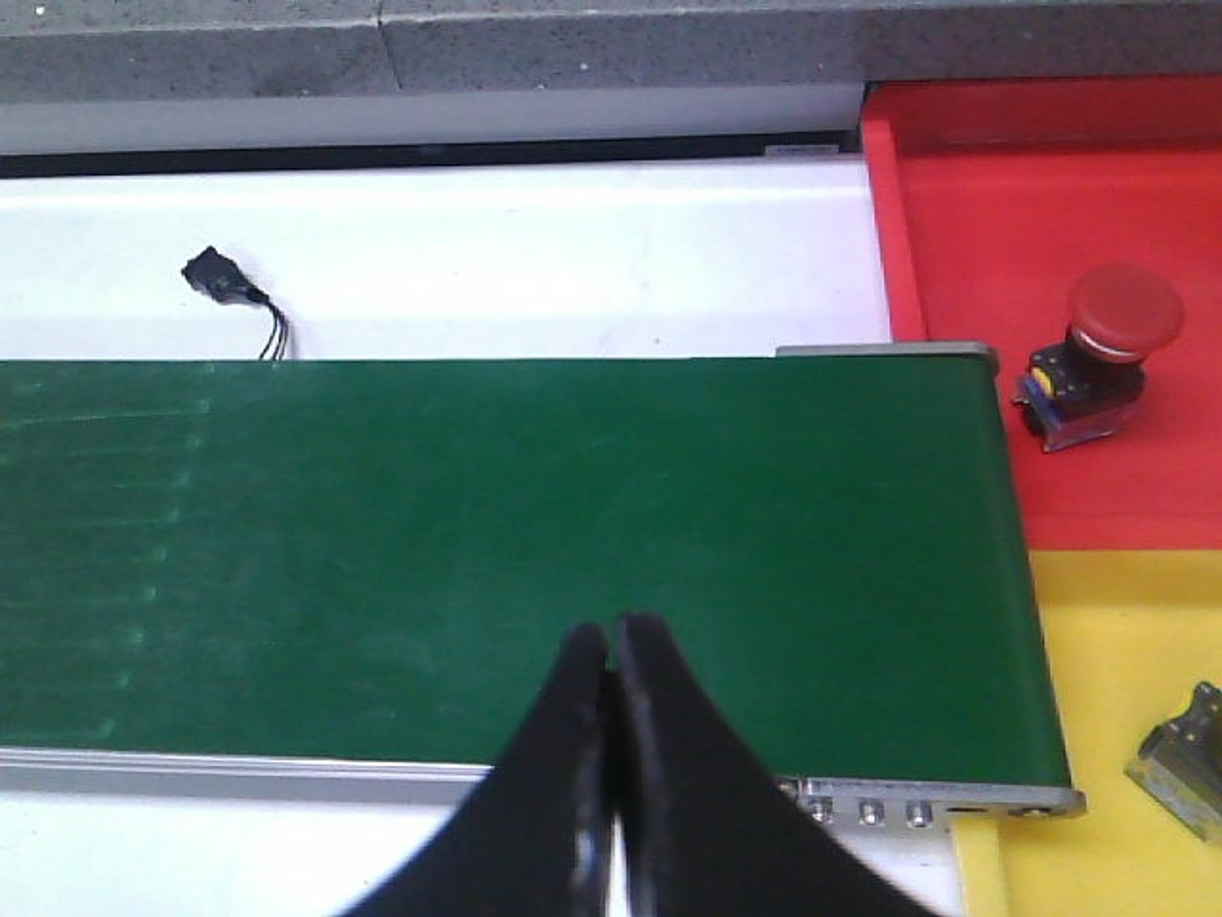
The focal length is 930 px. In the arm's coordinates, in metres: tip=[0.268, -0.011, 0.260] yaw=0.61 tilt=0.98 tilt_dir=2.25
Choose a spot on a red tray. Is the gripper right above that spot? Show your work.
Red tray: pixel (974, 213)
Going straight down, the gripper lands at: (694, 911)
Offset right in the picture ≈ 0.155 m
Offset up in the picture ≈ 0.300 m
Picture right, in the arm's axes = (cos(yaw), sin(yaw)) = (cos(0.61), sin(0.61)) = (0.820, 0.573)
Picture up, in the arm's axes = (-sin(yaw), cos(yaw)) = (-0.573, 0.820)
Move = offset right × picture right + offset up × picture up = 0.155 × (0.820, 0.573) + 0.300 × (-0.573, 0.820) = (-0.045, 0.335) m
New position = tip + move = (0.268, -0.011) + (-0.045, 0.335) = (0.223, 0.324) m
Distance to move = √((-0.045)² + 0.335²) = 0.338 m
Lined up (within 0.02 m)? 0.338 ≥ 0.02, so no
